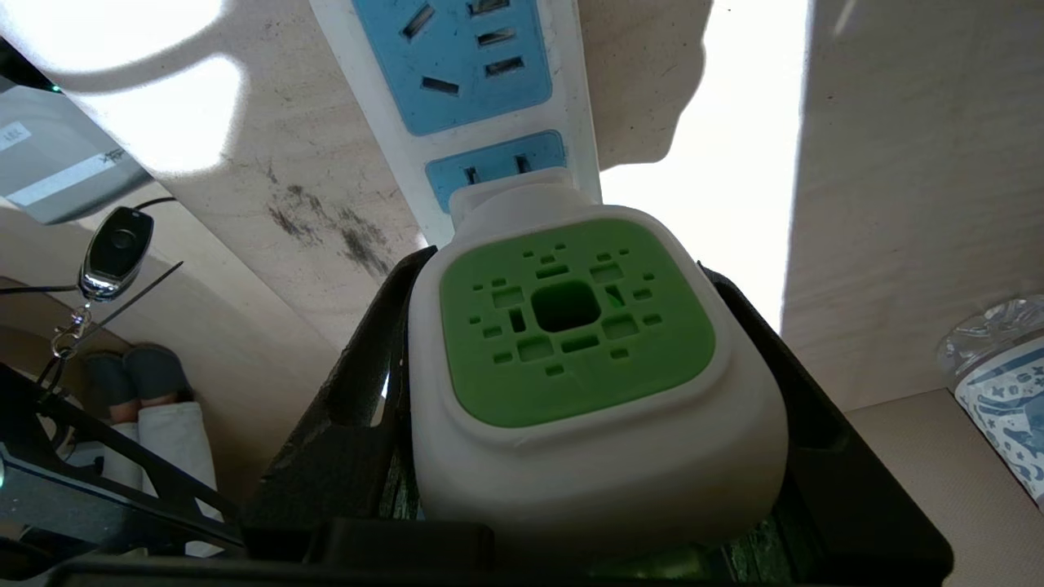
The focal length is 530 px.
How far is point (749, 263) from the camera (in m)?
0.216
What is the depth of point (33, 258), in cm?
111.0
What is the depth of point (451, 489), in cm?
6.8
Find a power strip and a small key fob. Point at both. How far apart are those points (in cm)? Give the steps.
Power strip: at (466, 72), depth ≈ 11.4 cm
Small key fob: at (117, 249), depth ≈ 33.7 cm
Difference across the image ≈ 24.8 cm
Depth difference = 33.7 - 11.4 = 22.3 cm
Straight-line distance = √(difference across the image² + depth difference²) = √(24.8² + 22.3²) = 33.4 cm
